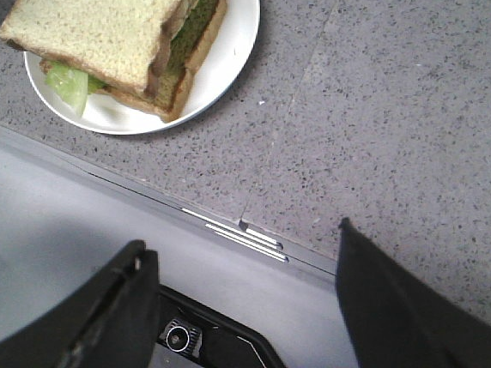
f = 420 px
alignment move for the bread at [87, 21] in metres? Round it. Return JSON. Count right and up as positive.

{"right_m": -0.10, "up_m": 0.05}

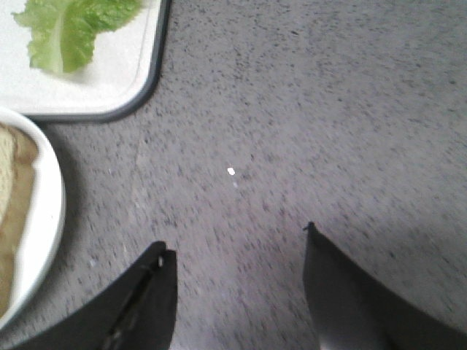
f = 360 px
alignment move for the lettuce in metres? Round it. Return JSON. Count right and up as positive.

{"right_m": -0.14, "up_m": 0.07}

